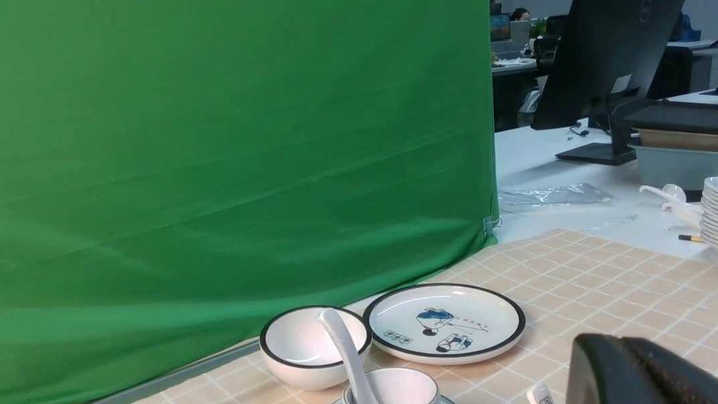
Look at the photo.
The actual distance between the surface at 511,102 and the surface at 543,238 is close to 138 inches.
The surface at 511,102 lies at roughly 170 inches from the camera.
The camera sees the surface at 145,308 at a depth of 26 inches.
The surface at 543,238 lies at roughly 40 inches from the camera.
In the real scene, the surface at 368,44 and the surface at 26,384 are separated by 21 inches, point to point.
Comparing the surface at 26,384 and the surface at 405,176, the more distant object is the surface at 405,176.
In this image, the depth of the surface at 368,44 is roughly 30 inches.
